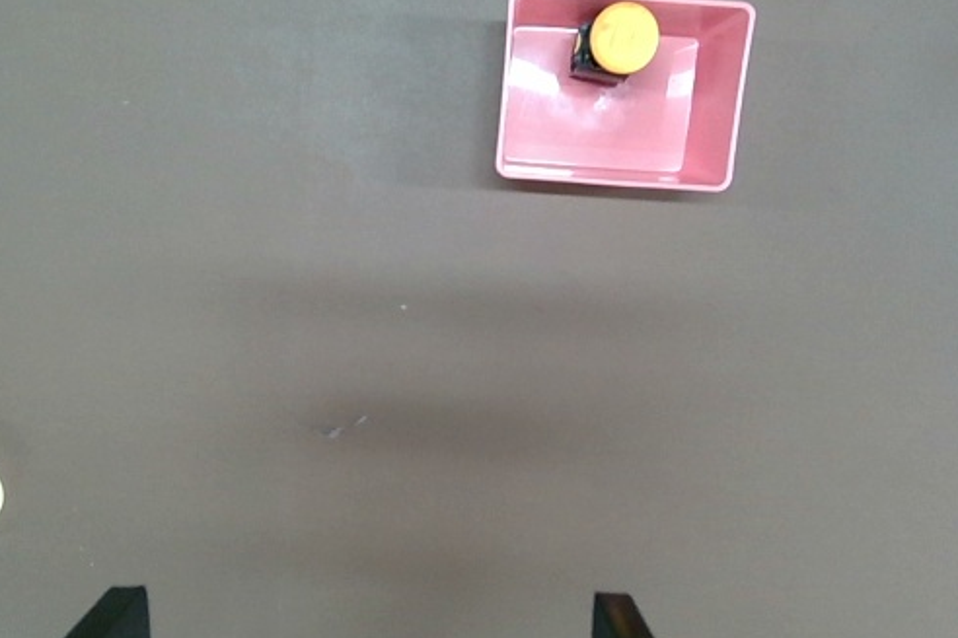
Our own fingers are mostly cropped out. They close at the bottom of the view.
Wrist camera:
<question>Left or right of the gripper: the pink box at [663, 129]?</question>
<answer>Right</answer>
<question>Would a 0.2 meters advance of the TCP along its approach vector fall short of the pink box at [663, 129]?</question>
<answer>Yes</answer>
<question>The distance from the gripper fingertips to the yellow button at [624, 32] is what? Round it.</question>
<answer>0.38 meters</answer>
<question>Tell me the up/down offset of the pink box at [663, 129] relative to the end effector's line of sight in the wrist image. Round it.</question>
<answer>Up 0.16 meters</answer>
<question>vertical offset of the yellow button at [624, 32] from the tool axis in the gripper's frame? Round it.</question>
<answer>Up 0.20 meters</answer>
